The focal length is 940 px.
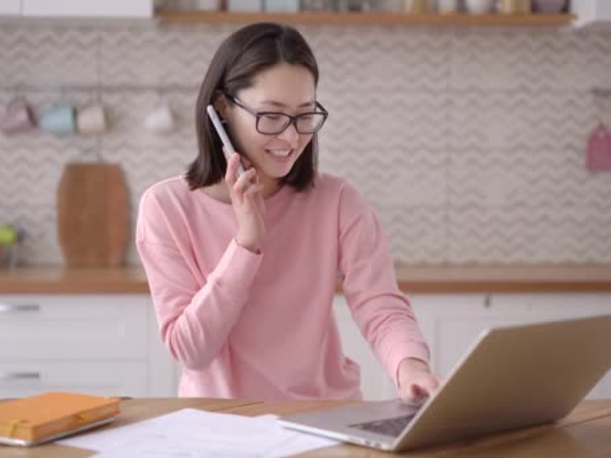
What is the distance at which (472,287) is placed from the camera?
2966mm

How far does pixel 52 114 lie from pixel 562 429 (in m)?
2.61

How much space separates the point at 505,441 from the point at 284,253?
27.9 inches

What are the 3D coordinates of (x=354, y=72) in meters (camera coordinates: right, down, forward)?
(0.18, -0.59, 3.52)

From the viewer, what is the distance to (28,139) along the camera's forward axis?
3.51 m

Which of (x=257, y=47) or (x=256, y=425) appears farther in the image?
(x=257, y=47)

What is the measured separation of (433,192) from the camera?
11.7ft

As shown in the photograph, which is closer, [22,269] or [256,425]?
[256,425]

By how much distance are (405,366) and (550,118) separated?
2299 mm

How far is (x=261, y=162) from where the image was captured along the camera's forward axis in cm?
168

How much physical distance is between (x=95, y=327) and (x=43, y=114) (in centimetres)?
96

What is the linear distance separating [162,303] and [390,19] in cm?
196

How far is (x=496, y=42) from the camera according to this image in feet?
11.6

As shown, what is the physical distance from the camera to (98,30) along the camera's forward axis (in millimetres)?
3485

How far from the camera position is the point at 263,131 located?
1.63 metres

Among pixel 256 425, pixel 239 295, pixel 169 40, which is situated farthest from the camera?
pixel 169 40

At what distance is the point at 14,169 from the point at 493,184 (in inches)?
71.0

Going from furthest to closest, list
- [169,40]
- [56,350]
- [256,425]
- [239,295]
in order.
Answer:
[169,40]
[56,350]
[239,295]
[256,425]

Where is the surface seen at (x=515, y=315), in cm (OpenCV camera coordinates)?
(67, 28, 299)

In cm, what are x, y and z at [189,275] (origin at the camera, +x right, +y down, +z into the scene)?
(-21, 8, 172)

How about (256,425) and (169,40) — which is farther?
(169,40)

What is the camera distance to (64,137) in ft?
11.5

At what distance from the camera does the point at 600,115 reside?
3.56 meters
